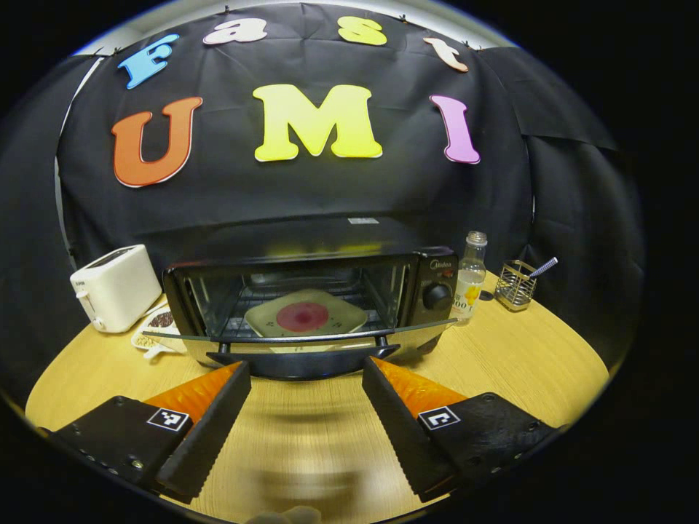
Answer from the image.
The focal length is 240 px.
point [318, 406] vs the small bottle at [470, 276] closest ... Point [318, 406].
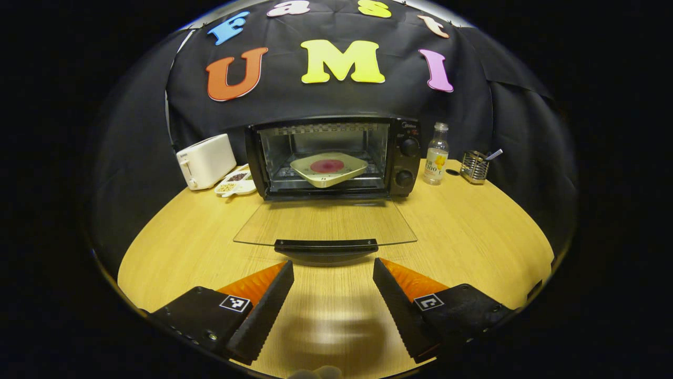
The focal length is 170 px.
point [339, 159] vs point [241, 122] closest ... Point [339, 159].
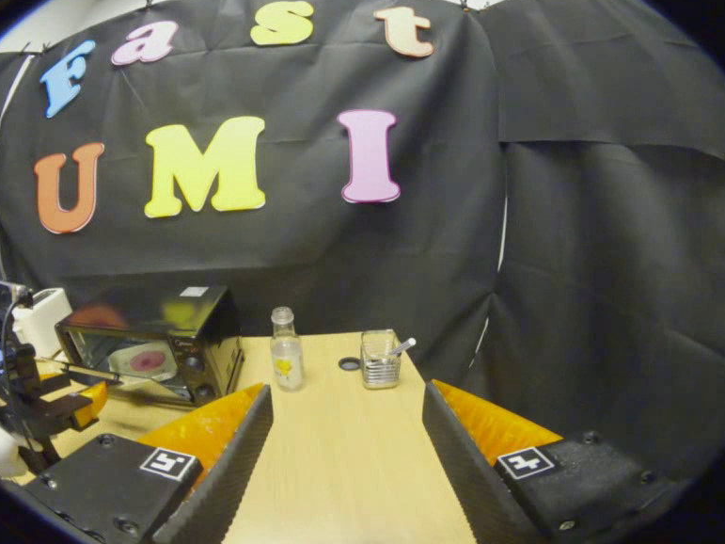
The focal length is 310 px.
the oven at [149, 341] vs point [236, 373] closest ... The oven at [149, 341].
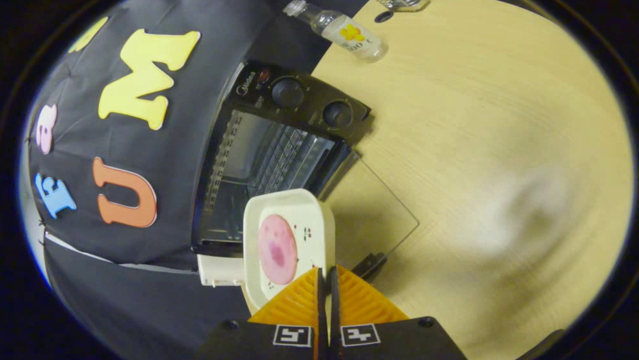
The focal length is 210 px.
point [343, 107] vs the worktop at [490, 145] closest ... The worktop at [490, 145].
